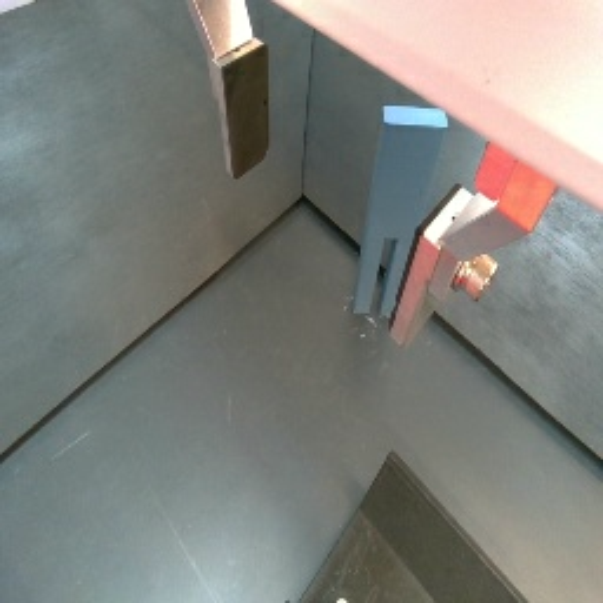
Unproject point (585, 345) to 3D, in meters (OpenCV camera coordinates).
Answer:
(0.223, 0.024, 0.280)

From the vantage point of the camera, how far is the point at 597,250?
279 mm

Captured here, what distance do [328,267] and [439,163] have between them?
0.412 feet

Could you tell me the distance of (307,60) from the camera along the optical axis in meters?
0.403

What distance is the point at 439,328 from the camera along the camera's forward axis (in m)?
0.339

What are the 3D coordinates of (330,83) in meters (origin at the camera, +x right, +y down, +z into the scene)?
(0.039, -0.177, 0.393)

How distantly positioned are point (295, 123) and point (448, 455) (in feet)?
0.946

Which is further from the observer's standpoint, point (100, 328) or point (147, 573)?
point (100, 328)

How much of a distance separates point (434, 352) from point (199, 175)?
0.815ft

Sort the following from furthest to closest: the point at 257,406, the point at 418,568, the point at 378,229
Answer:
the point at 257,406
the point at 378,229
the point at 418,568

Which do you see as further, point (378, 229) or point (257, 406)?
point (257, 406)

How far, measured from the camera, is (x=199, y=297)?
13.97 inches

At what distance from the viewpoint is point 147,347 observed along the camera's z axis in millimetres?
328

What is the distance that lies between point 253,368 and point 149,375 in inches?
3.50

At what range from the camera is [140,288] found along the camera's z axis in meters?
0.324

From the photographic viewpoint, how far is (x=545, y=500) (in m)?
0.270

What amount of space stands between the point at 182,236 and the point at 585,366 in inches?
13.49

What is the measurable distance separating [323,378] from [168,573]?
0.158 m

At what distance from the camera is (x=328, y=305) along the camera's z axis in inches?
13.86

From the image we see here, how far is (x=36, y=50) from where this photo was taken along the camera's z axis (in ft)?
0.918

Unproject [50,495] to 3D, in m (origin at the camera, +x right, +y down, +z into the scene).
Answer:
(-0.180, 0.106, 0.270)

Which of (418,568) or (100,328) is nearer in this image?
(418,568)

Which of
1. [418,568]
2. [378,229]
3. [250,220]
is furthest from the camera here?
[250,220]
